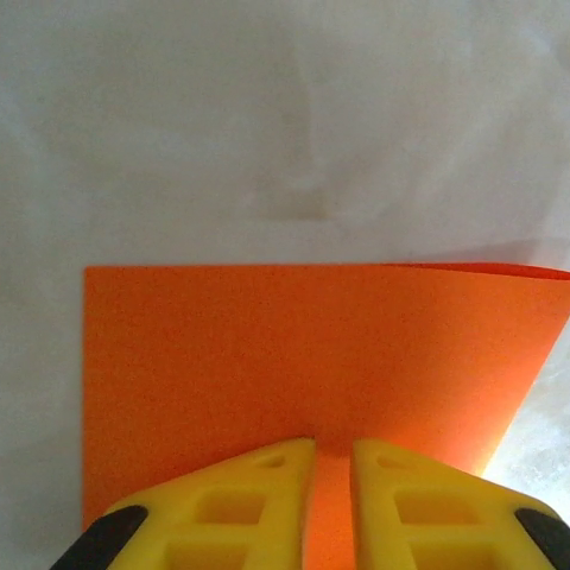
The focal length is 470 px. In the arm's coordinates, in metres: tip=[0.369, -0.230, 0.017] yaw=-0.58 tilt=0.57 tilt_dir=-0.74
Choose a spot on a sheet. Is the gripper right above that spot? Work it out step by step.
Sheet: pixel (310, 356)
Going straight down, the gripper lands at: (326, 454)
Offset right in the image ≈ -0.003 m
Offset up in the image ≈ 0.028 m
Image right, in the arm's axes = (cos(yaw), sin(yaw)) = (cos(-0.58), sin(-0.58)) = (0.836, -0.548)
Image up, in the arm's axes = (-sin(yaw), cos(yaw)) = (0.548, 0.836)
Move = offset right × image right + offset up × image up = -0.003 × (0.836, -0.548) + 0.028 × (0.548, 0.836) = (0.013, 0.025) m
New position = tip + move = (0.369, -0.230) + (0.013, 0.025) = (0.382, -0.205) m
Distance to move = √(0.013² + 0.025²) = 0.028 m
Lined up (within 0.02 m)? 0.028 ≥ 0.02, so no
